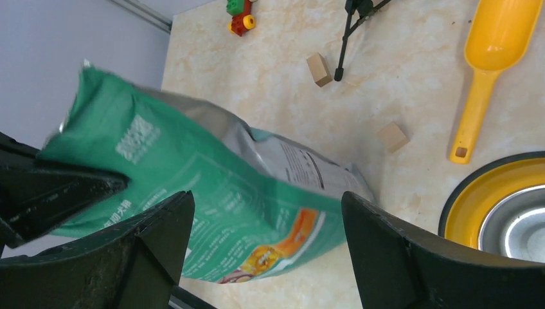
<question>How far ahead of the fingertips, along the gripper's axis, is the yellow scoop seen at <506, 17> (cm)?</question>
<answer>Around 24.0cm.</answer>
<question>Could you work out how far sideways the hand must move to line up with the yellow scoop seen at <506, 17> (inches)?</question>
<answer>Right by 10.6in.</answer>
